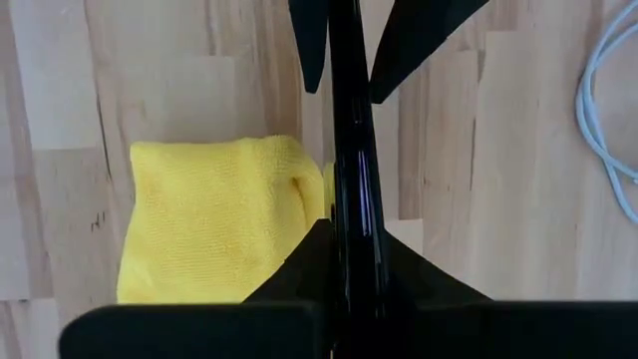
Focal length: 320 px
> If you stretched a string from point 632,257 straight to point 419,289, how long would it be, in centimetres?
About 31.6 centimetres.
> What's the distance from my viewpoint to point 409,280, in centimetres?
Point 409,280 sits about 6.5 centimetres away.
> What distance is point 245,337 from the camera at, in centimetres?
The depth is 3.4 centimetres.
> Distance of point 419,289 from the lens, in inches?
2.4 inches from the camera.
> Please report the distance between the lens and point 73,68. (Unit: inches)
The depth is 8.4 inches.
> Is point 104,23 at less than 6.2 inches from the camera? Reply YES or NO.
NO.
